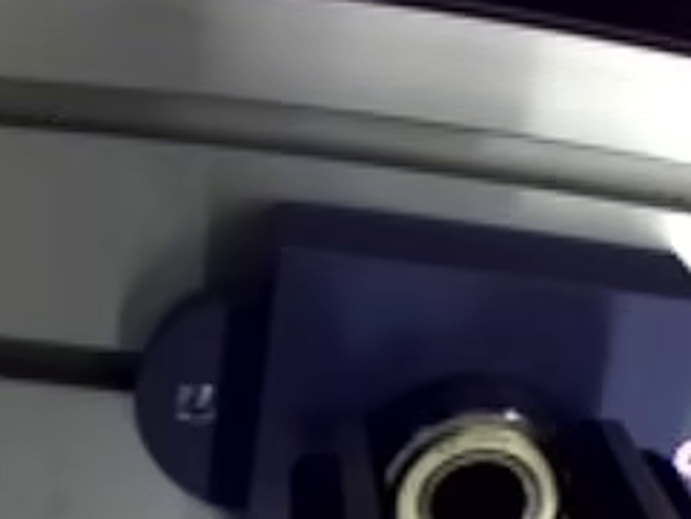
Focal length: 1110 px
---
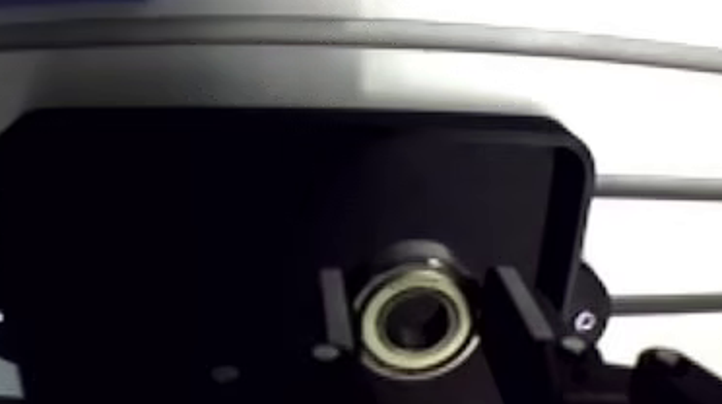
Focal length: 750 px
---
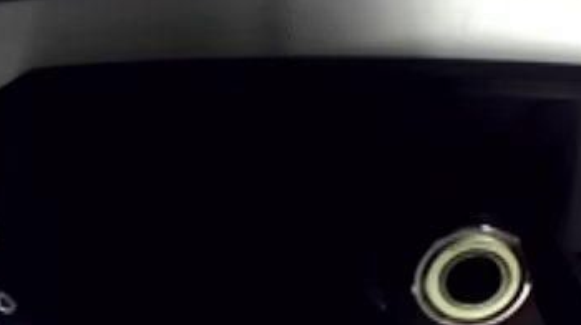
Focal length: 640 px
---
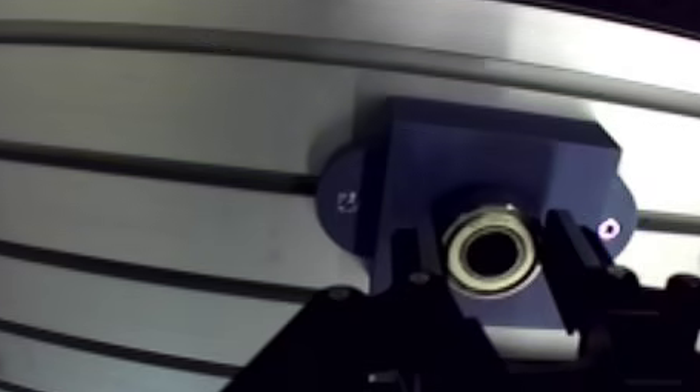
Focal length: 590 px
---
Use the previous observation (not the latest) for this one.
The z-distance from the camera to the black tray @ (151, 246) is 18.2 cm.
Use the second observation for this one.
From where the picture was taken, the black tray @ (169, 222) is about 24.2 cm away.
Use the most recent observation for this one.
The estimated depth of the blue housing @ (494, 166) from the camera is 17.9 cm.
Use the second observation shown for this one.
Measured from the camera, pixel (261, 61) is 23.5 cm away.
